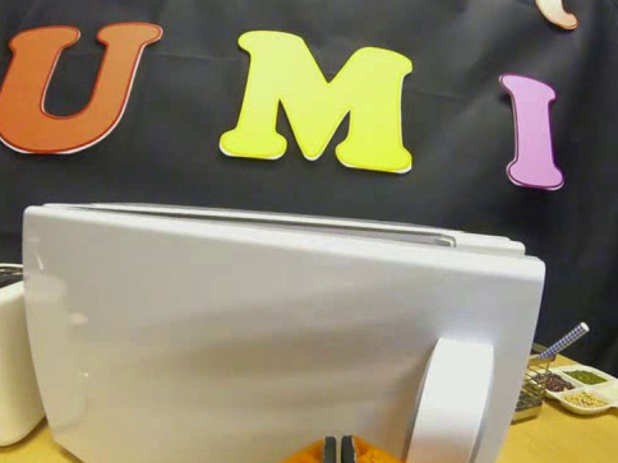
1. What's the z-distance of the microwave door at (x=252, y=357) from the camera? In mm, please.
172 mm
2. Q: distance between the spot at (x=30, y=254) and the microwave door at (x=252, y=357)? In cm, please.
19.3 cm
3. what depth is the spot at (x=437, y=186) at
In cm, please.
76.2 cm
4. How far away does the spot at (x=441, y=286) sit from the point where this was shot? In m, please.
0.145 m
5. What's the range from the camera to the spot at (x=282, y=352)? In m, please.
0.166 m
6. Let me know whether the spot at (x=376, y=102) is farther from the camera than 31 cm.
yep
